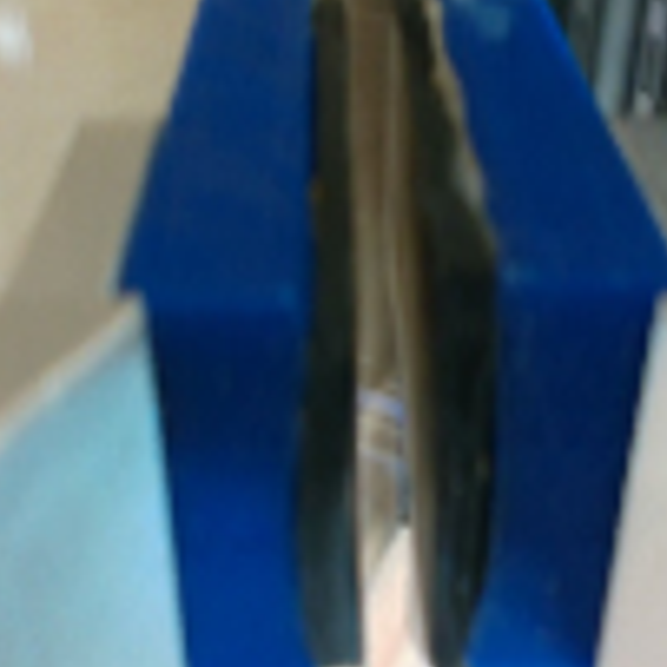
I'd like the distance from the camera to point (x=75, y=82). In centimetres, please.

13.9cm

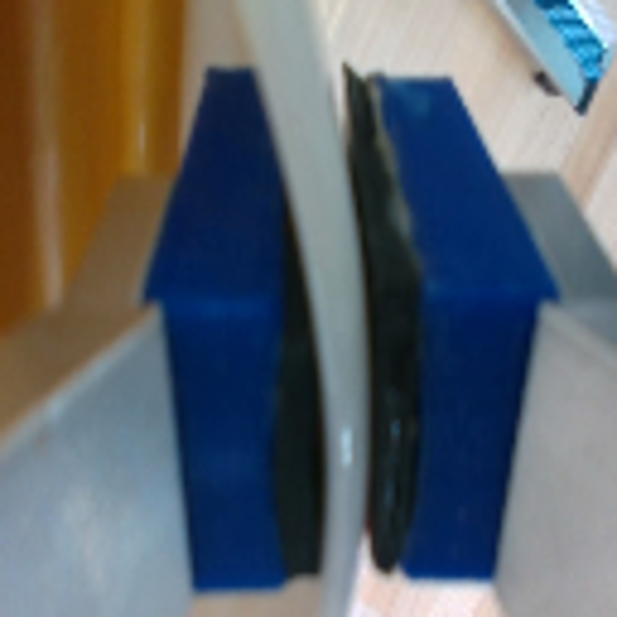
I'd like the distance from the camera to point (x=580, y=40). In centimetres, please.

35.5cm

